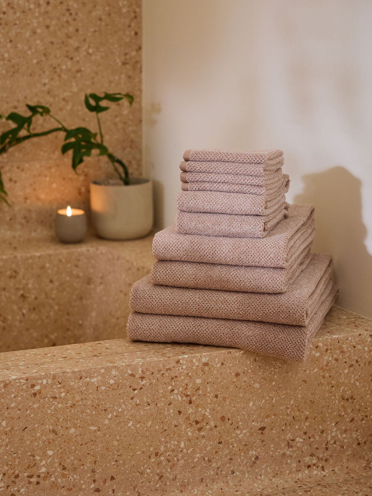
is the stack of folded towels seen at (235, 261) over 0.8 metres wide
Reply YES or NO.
NO
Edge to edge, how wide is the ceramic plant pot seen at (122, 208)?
Something like 0.16 metres.
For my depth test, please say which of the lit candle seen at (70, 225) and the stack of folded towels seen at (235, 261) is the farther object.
Looks like the lit candle.
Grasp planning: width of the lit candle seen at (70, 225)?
Around 0.08 metres across.
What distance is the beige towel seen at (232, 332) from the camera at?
It's 1.49 metres away.
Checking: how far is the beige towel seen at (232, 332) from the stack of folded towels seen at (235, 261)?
It comes to 0.13 metres.
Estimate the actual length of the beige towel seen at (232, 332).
Probably 0.34 metres.
